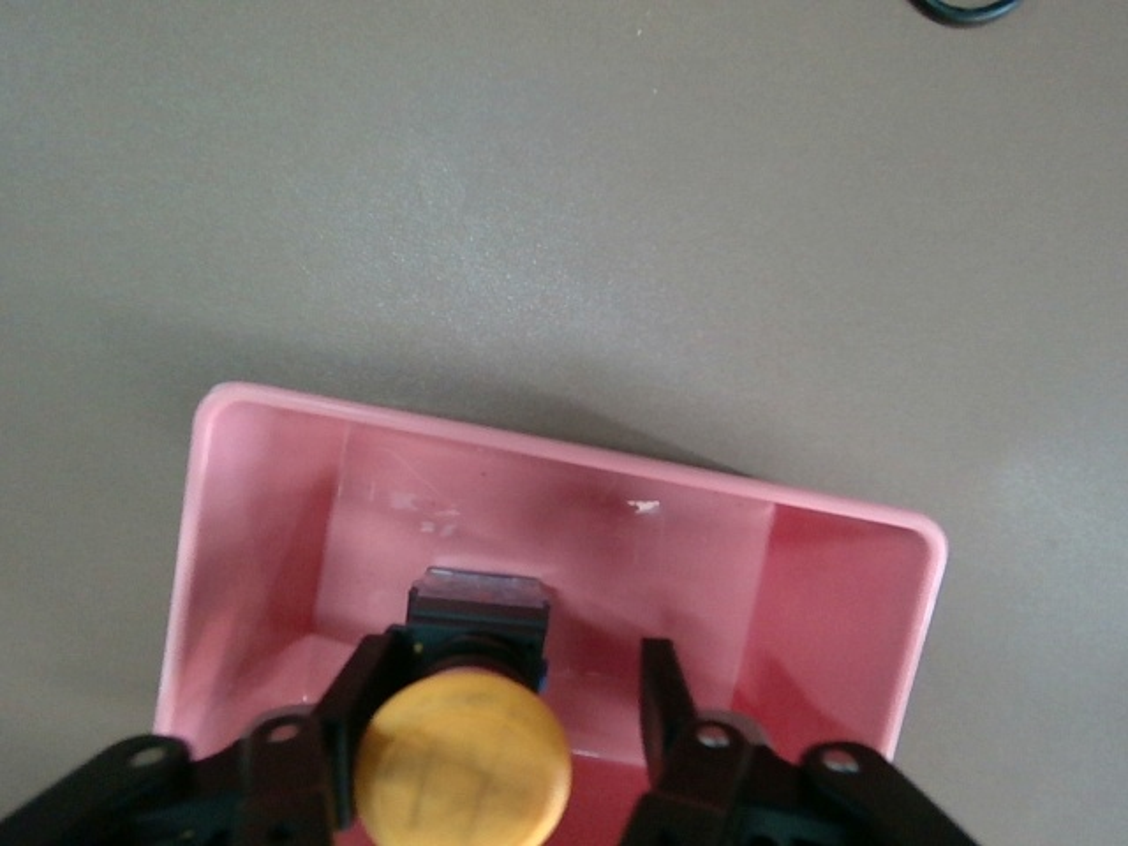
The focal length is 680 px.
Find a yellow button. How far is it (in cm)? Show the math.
Location: (464, 762)
Opposite edges: (358, 757), (570, 757)
Apparent size = 570 − 358 = 212 px
Real size ≈ 3.8 cm
Depth = focal length × real size / apparent size = 680 × 3.8 / 212 = 12.2 cm
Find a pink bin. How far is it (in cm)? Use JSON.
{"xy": [794, 598], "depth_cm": 18.1}
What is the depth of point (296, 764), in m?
0.104
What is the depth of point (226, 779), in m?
0.107
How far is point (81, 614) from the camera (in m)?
0.195
